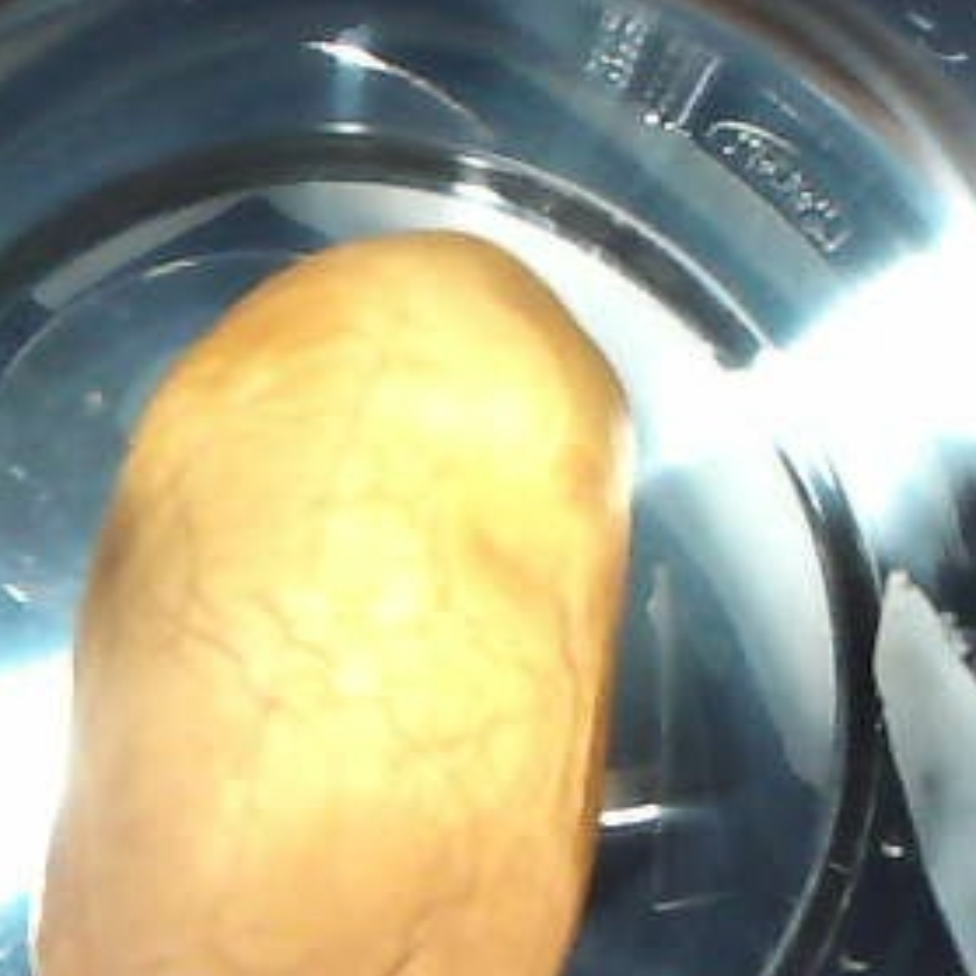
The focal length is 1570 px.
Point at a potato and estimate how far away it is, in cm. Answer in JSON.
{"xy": [344, 694], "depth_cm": 12.7}
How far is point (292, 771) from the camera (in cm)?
12.6
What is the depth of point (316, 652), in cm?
12.8
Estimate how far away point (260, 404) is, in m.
0.14
